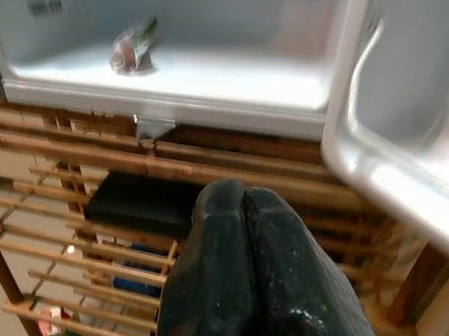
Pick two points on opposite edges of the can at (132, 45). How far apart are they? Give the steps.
Actual span ≈ 4.8 cm
Endpoints: (113, 44), (152, 47)
Apparent span = sqrt((152 - 113)^2 + (47 - 44)^2) = 39 px
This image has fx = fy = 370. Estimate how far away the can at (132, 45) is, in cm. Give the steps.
Depth = focal length * actual span / apparent span = 370 * 4.8 / 39 = 45.5 cm
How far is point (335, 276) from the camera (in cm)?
6.4
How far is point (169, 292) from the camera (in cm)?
6.3
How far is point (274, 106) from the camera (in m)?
0.315
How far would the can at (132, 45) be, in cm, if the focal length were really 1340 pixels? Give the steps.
Depth = focal length * actual span / apparent span = 1340 * 4.8 / 39 = 164.9 cm
